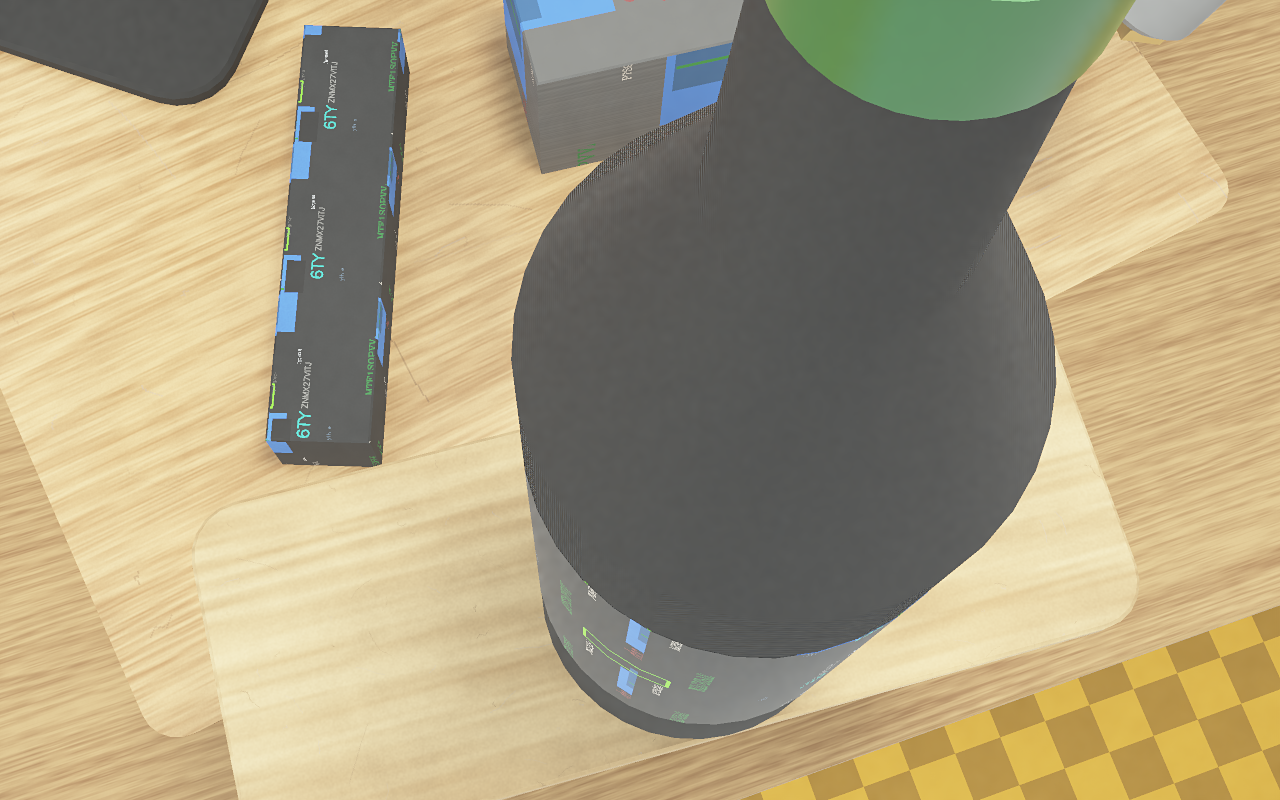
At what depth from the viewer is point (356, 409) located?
2.012 ft

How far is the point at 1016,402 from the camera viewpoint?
0.641 ft

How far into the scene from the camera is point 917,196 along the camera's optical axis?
133 millimetres

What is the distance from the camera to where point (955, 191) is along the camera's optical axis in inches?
5.25

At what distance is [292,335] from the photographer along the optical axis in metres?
0.62

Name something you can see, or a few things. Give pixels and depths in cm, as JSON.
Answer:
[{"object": "box", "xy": [340, 249], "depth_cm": 63.2}]

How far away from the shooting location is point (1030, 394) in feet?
0.66

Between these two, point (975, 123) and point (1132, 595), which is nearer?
point (975, 123)

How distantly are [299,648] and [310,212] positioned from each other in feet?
0.95

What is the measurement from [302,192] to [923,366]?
50.4cm

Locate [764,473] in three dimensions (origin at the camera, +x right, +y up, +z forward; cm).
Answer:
(1.5, -0.9, 18.3)

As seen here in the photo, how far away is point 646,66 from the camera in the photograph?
61.9 cm

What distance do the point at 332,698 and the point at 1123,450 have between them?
0.40 m

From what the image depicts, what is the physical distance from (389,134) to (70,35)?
160 mm

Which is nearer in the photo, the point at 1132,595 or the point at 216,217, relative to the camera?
the point at 1132,595

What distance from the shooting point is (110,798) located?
60.5 cm

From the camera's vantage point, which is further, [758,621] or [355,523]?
[355,523]

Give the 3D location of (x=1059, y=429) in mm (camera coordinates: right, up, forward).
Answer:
(110, -8, 411)
